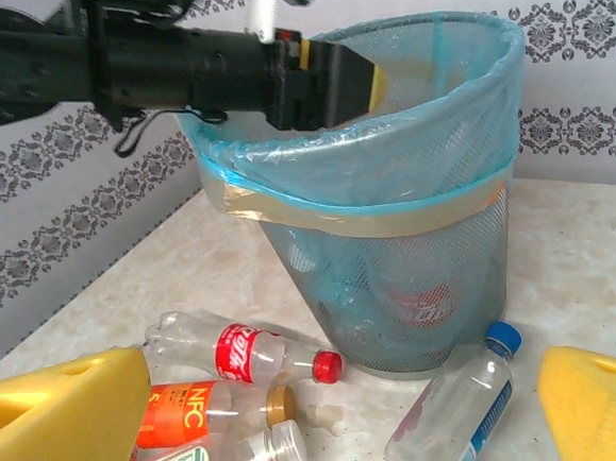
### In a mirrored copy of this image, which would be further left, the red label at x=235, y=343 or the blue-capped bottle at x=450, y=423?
The blue-capped bottle

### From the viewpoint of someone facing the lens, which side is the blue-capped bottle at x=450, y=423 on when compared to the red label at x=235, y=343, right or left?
Left

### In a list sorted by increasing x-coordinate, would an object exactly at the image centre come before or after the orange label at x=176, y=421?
After

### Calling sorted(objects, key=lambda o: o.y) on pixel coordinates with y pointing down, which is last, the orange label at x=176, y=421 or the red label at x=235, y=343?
The orange label

